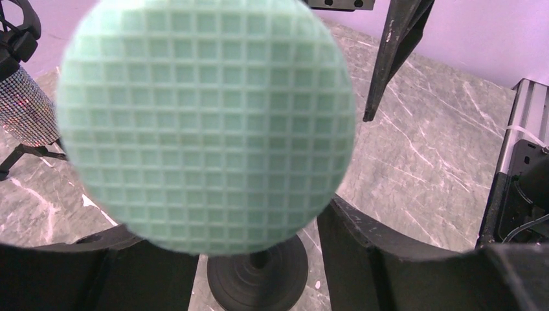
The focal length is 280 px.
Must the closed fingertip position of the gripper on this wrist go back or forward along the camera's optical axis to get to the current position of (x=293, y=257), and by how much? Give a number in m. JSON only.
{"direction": "forward", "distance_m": 0.154}

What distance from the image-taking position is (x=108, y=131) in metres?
0.063

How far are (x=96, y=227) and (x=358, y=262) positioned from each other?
34.6 cm

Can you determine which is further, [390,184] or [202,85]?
[390,184]

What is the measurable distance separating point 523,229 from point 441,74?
32.5cm

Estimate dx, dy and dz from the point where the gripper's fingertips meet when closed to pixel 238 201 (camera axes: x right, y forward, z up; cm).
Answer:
(-0.3, -7.9, 0.6)

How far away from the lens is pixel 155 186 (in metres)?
0.068

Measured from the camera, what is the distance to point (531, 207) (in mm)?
355

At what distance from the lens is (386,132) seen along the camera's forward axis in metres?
0.439

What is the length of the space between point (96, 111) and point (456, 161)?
0.468 metres

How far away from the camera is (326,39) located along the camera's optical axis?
0.061 m

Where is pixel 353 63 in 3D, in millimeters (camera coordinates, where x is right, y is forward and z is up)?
(156, 548, 184)

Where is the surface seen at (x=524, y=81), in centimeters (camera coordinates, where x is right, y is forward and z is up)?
(48.6, 53.7, 14.7)

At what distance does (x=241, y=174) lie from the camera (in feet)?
0.224

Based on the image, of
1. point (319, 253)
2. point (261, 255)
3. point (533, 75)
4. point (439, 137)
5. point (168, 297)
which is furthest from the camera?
point (533, 75)

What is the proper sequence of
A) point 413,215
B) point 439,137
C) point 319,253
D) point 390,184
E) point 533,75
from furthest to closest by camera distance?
point 533,75 → point 439,137 → point 390,184 → point 413,215 → point 319,253

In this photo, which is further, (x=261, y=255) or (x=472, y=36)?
(x=472, y=36)

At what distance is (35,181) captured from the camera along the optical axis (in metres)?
0.360

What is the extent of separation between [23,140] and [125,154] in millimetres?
242

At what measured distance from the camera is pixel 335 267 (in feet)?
0.345

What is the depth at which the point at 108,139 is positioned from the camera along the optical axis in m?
0.064

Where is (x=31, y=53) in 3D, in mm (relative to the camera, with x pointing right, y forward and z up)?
(-150, 171, 64)

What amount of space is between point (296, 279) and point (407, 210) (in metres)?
0.175

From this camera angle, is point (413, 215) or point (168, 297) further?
point (413, 215)

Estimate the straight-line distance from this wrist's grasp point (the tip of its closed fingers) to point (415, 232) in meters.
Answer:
0.274

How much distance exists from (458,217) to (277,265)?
0.802 feet

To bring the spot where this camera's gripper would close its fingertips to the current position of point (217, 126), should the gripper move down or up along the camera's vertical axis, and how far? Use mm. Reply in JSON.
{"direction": "up", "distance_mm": 25}
